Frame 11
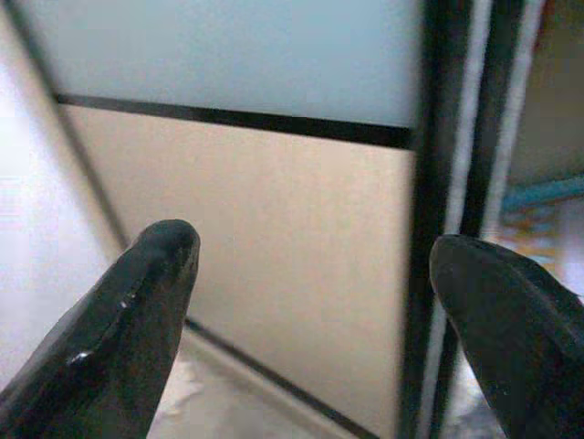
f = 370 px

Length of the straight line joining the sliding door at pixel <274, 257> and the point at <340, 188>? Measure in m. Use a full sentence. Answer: Taking depth into account, the sliding door at pixel <274, 257> and the point at <340, 188> are 0.180 meters apart.
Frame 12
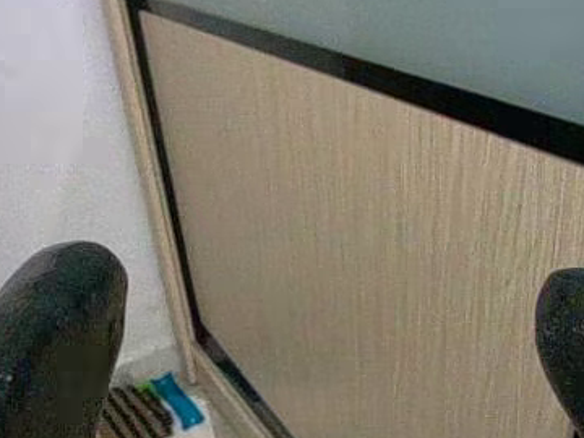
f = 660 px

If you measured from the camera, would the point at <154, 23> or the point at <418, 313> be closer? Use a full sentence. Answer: Measured from the camera, the closer of the point at <154, 23> and the point at <418, 313> is the point at <418, 313>.
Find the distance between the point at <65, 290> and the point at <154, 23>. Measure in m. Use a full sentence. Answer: Measured point to point, the point at <65, 290> and the point at <154, 23> are 0.849 meters apart.
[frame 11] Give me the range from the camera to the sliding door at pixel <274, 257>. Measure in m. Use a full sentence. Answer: From the lens, the sliding door at pixel <274, 257> is about 0.540 meters away.
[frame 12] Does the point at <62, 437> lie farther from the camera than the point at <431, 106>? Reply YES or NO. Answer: NO
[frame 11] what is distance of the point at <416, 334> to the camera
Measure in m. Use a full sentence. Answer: The depth of the point at <416, 334> is 0.455 meters.
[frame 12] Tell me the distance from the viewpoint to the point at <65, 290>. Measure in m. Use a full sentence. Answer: The z-distance from the camera to the point at <65, 290> is 0.082 meters.
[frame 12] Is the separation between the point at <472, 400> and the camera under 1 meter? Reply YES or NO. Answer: YES
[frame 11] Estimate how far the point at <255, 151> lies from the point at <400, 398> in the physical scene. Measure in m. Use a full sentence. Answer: Going straight from the point at <400, 398> to the point at <255, 151> covers 0.415 meters.
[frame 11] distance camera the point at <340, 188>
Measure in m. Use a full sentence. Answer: The photo places the point at <340, 188> at a depth of 0.404 meters.
